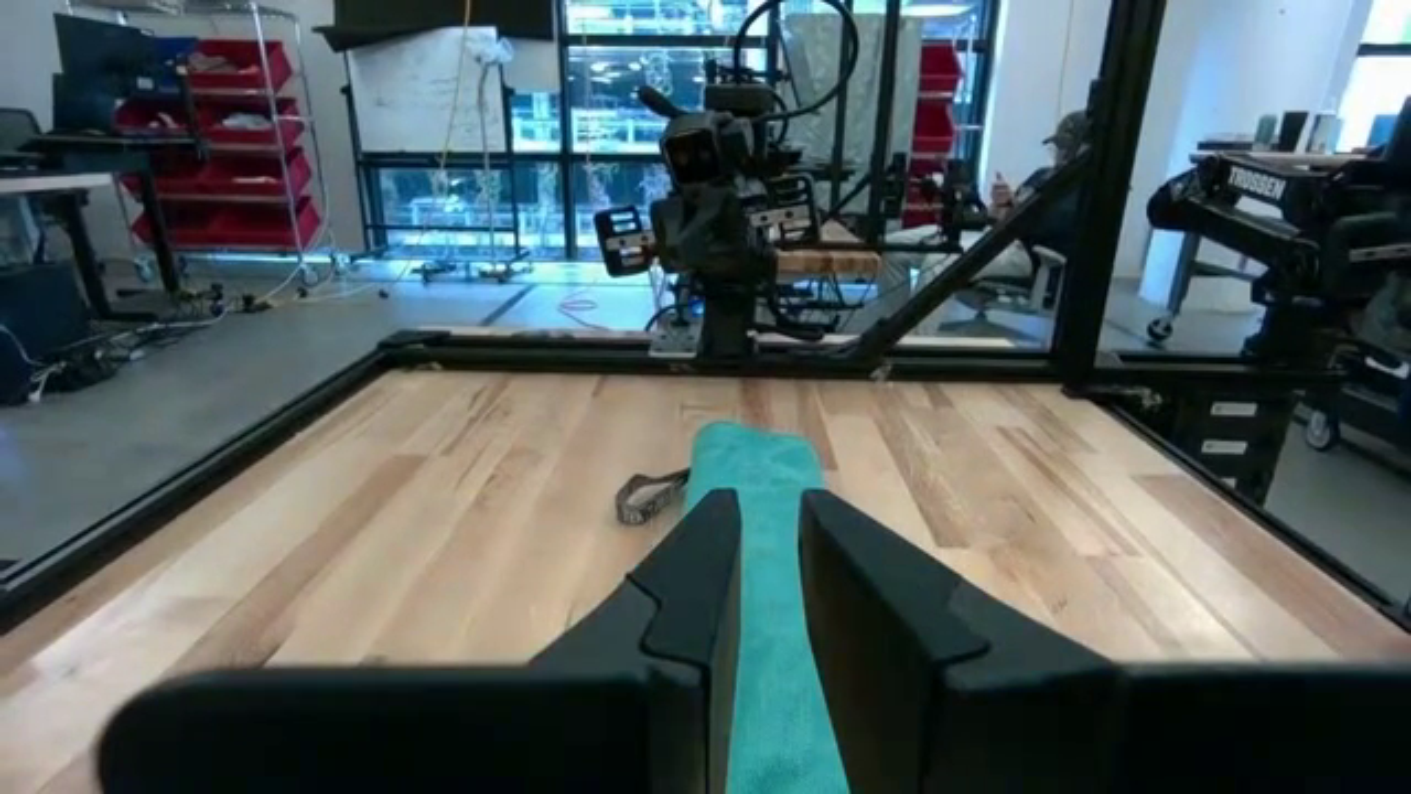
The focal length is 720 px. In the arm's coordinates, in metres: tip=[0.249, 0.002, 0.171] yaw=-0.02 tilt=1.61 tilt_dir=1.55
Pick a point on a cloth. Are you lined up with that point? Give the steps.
Cloth: at (757, 462)
Going straight down, the gripper lands: below the image
Error right in the image ≈ 0.023 m
Error up in the image ≈ 0.391 m
Image right, in the arm's axes = (cos(yaw), sin(yaw)) = (cos(-0.02), sin(-0.02)) = (1.000, -0.020)
Image up, in the arm's axes = (-sin(yaw), cos(yaw)) = (0.020, 1.000)
Move = error right × image right + error up × image up = 0.023 × (1.000, -0.020) + 0.391 × (0.020, 1.000) = (0.031, 0.391) m
Goal = tip + move = (0.249, 0.002) + (0.031, 0.391) = (0.280, 0.393) m
Length of the move = √(0.031² + 0.391²) = 0.392 m
Lined up (within 0.02 m)? 0.392 ≥ 0.02, so no
